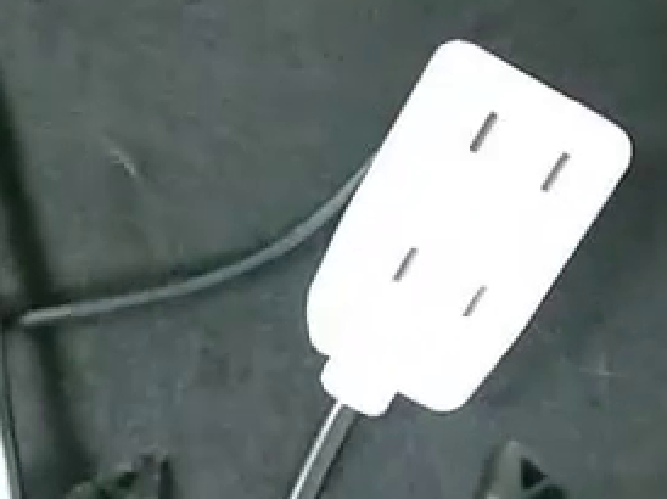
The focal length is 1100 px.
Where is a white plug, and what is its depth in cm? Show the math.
Location: (490, 183)
Opposite edges: (359, 409), (545, 86)
Apparent size = sqrt((545 - 359)**2 + (409 - 86)**2) = 373 px
Physical size ~ 5.5 cm
Distance from the camera = focal length * physical size / apparent size = 1100 * 5.5 / 373 = 16.2 cm
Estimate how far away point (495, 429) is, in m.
0.181
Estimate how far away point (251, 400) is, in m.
0.185
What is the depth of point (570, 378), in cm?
17.9
